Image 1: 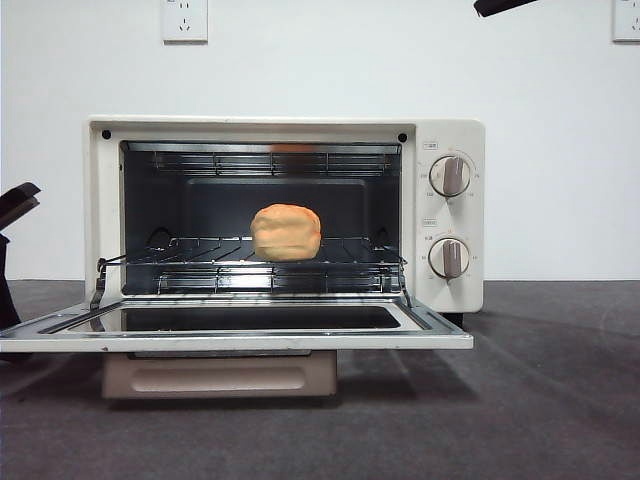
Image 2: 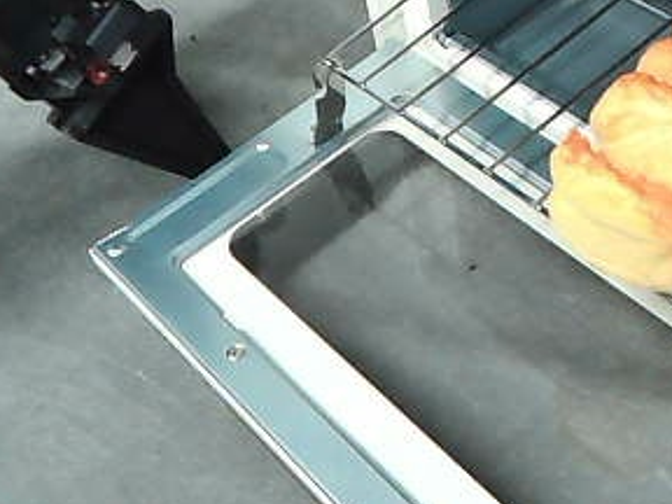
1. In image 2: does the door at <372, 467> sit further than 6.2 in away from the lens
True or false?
True
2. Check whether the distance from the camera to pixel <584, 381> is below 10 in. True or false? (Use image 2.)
False
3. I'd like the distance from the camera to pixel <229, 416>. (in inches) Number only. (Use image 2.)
16.4
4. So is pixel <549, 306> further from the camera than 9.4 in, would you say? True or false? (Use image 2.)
True
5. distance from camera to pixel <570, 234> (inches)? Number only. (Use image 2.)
12.6
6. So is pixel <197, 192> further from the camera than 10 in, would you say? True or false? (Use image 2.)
True
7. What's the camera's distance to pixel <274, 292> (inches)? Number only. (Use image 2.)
17.7
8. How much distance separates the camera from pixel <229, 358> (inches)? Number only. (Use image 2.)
16.0
